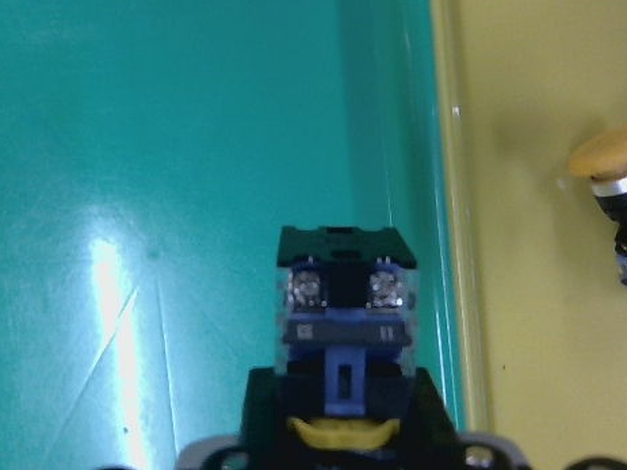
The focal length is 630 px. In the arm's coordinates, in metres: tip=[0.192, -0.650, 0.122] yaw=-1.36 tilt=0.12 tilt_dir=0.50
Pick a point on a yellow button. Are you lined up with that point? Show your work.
Yellow button: at (618, 152)
Spot straight below the gripper: (337, 406)
Gap right in the image ≈ 0.113 m
Gap up in the image ≈ 0.066 m
Image right, in the arm's axes = (cos(yaw), sin(yaw)) = (cos(-1.36), sin(-1.36)) = (0.209, -0.978)
Image up, in the arm's axes = (-sin(yaw), cos(yaw)) = (0.978, 0.209)
Move = gap right × image right + gap up × image up = 0.113 × (0.209, -0.978) + 0.066 × (0.978, 0.209) = (0.088, -0.097) m
New position = tip + move = (0.192, -0.650) + (0.088, -0.097) = (0.280, -0.747) m
Length of the move = √(0.088² + (-0.097)²) = 0.131 m
Lined up (within 0.02 m)? 0.131 ≥ 0.02, so no
